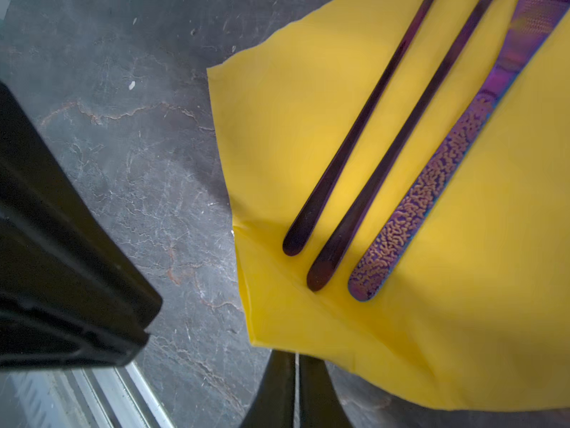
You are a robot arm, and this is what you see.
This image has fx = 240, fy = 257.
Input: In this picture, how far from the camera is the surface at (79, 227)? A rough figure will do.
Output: 7 centimetres.
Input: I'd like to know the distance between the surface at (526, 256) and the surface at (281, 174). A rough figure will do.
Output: 12 centimetres.
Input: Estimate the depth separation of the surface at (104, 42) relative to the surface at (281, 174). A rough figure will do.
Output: 10 centimetres.
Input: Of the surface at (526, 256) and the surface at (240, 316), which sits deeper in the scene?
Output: The surface at (240, 316).
